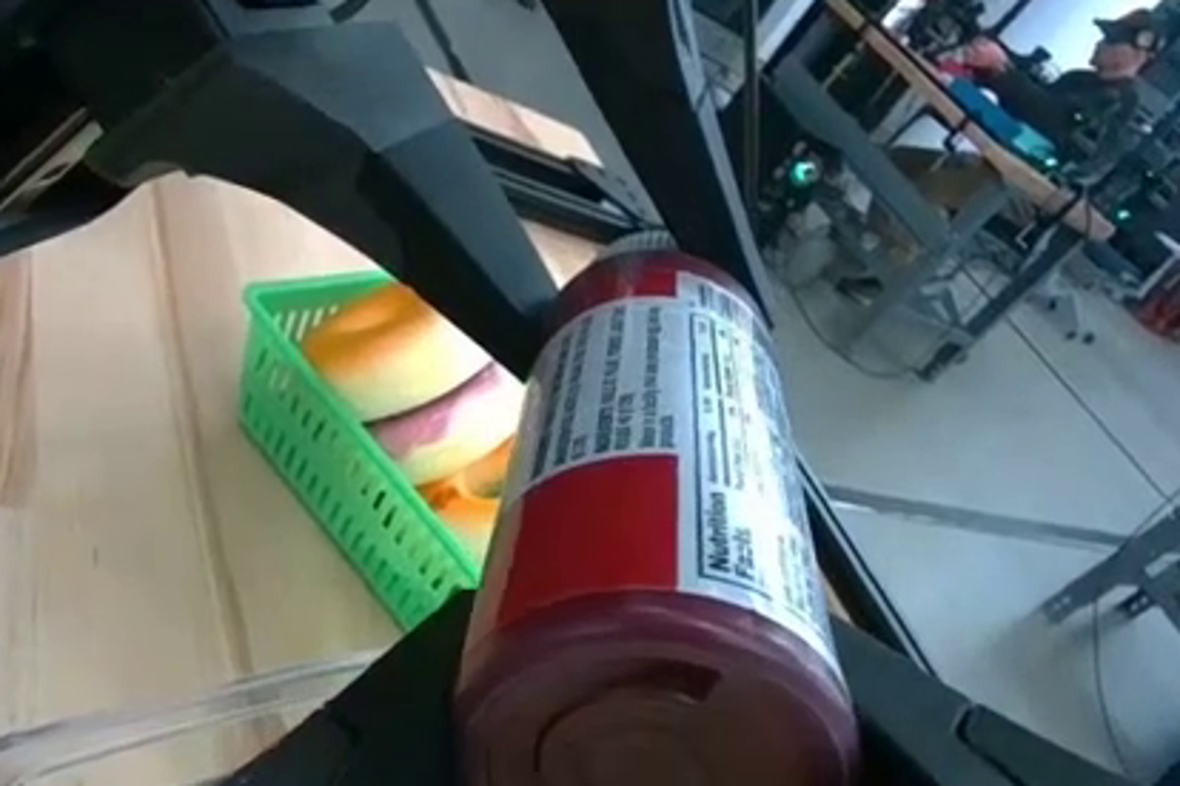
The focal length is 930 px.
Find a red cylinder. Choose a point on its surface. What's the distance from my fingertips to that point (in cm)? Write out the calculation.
Where the fingertips would meet: at (638, 637), depth ≈ 10.9 cm
Red cylinder: at (656, 724), depth ≈ 7.4 cm
Forward = object depth − fingertip depth = 7.4 − 10.9 = -3.5 cm
Right of the fingertips ≈ -0.2 cm
Down from the fingertips ≈ 0.1 cm
Straight-line distance = √(forward² + right² + down²) = √((-3.5)² + (-0.2)² + 0.1²) = 3.5 cm
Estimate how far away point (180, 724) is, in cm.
27.4
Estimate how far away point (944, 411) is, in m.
3.551
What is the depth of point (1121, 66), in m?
3.541
